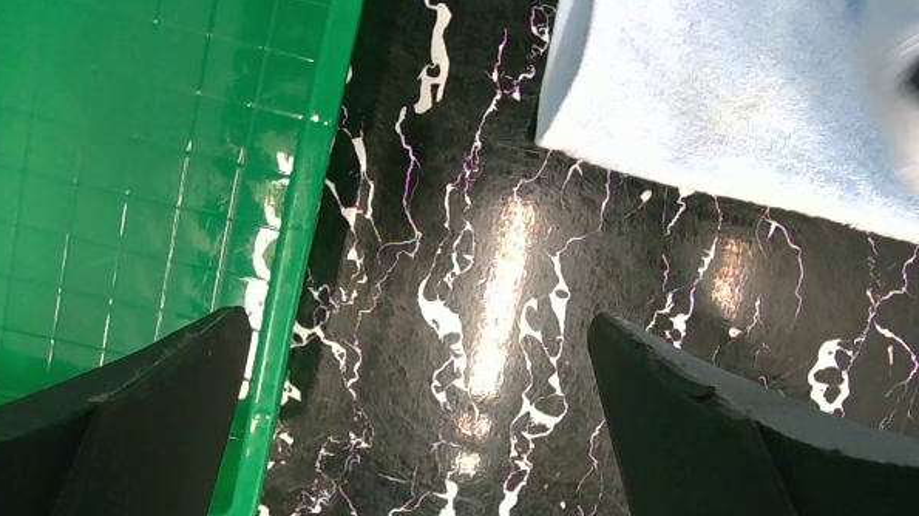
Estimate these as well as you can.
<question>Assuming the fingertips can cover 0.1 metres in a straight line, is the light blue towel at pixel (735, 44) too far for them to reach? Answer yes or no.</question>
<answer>yes</answer>
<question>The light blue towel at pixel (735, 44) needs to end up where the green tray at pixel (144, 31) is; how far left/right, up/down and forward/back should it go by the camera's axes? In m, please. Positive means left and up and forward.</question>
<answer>(+0.281, +0.006, +0.000)</answer>
